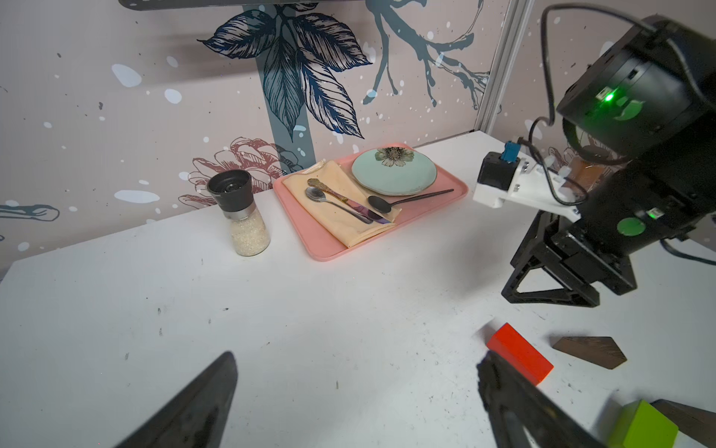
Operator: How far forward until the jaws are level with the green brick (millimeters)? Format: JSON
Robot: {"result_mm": 70}
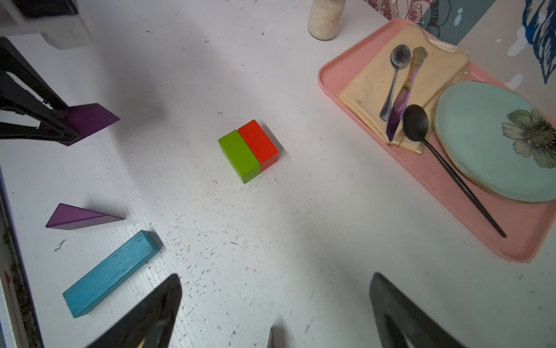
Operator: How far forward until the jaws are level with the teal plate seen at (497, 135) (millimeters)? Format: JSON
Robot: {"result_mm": 246}
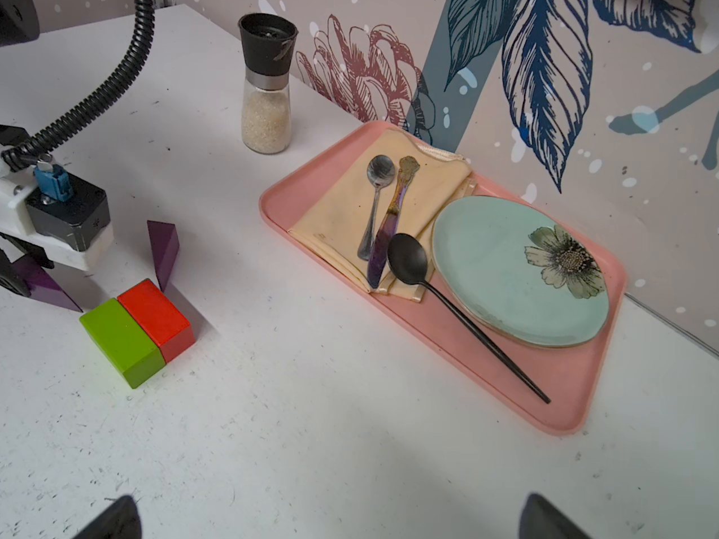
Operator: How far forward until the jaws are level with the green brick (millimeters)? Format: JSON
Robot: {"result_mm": 179}
